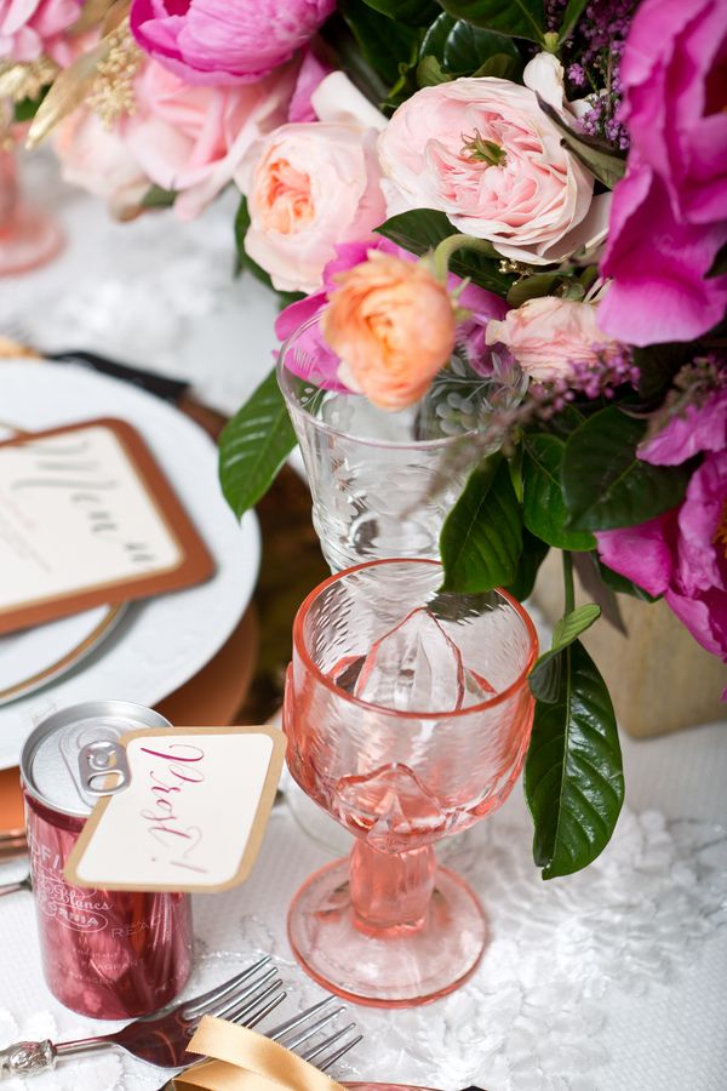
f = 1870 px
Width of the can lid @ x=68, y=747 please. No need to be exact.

I'd say 4 centimeters.

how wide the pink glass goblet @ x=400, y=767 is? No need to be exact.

That'd be about 8 centimeters.

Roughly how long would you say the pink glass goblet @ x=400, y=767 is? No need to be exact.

It comes to about 15 centimeters.

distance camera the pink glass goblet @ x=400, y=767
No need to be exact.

That's 59 centimeters.

